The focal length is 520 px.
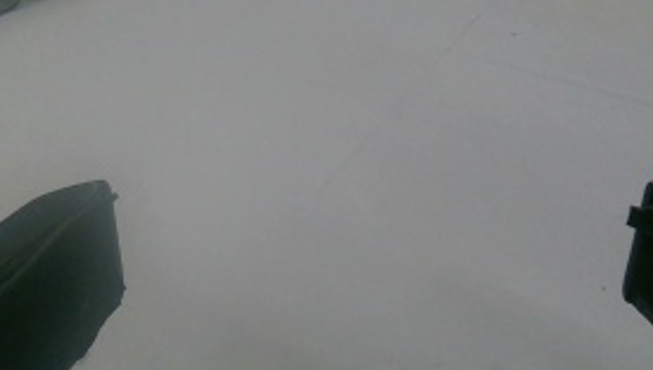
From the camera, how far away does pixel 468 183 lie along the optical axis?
202mm

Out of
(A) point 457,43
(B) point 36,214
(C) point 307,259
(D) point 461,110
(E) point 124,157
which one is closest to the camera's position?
(B) point 36,214

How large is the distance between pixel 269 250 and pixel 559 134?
0.462 feet

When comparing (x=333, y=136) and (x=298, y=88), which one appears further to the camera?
(x=298, y=88)

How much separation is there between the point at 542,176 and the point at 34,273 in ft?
0.625

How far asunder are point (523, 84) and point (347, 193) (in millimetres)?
123

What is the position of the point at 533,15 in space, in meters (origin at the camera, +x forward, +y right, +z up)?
(0.317, 0.128, 0.105)

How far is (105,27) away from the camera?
0.956 feet

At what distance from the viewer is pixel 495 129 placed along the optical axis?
22.9 centimetres

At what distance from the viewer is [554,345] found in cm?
15.1

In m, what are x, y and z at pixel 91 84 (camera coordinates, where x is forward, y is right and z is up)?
(0.247, -0.112, 0.048)

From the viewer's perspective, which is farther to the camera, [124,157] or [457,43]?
[457,43]

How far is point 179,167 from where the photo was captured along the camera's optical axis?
0.204 metres

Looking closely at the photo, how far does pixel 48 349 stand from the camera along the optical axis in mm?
64

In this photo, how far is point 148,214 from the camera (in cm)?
18.4

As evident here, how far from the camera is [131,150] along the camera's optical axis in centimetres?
21.1

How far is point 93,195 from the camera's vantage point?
7.4 centimetres

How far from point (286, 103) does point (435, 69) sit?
0.082 metres

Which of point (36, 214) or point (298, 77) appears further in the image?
point (298, 77)

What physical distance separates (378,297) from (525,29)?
0.705ft

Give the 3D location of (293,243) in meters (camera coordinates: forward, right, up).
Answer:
(0.177, -0.011, -0.020)

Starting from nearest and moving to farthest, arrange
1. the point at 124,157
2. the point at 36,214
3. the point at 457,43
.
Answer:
the point at 36,214 → the point at 124,157 → the point at 457,43
